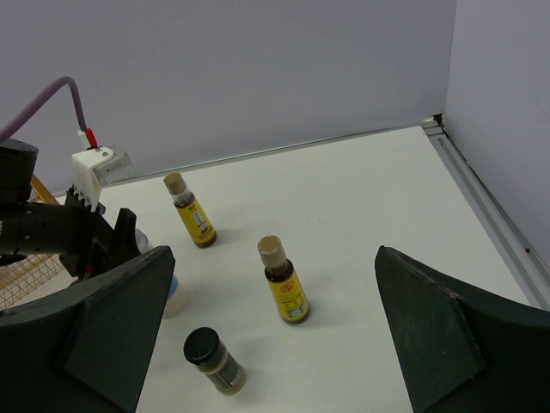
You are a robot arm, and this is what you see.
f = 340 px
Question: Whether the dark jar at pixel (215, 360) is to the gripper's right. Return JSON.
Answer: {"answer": false}

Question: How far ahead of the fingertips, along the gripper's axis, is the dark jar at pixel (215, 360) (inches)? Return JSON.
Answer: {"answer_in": 1.2}

